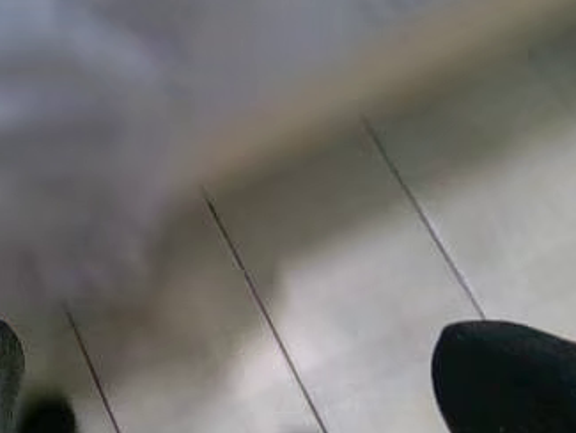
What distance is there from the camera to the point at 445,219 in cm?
73.1

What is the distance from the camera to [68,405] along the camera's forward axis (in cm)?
67.0

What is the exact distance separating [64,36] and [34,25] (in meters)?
0.02

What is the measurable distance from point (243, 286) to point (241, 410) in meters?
0.12

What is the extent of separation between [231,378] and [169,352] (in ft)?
0.22

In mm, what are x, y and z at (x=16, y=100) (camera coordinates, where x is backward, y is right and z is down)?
(-317, -123, -53)

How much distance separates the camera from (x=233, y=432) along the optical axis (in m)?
0.67

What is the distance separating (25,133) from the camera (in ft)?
1.10

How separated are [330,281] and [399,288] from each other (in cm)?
6.6

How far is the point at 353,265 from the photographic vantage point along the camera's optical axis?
716 millimetres

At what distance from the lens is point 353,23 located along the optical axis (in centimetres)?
53.2

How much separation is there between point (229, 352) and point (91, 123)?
1.222 ft

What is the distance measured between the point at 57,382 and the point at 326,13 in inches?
16.83

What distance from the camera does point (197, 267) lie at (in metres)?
0.71

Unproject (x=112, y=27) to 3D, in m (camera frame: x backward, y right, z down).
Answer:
(-0.365, -0.089, -0.095)

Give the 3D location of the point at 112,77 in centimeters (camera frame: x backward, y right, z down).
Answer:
(-36.0, -8.8, -7.0)

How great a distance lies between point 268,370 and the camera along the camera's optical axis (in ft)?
2.24

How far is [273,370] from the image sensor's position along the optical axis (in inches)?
26.87
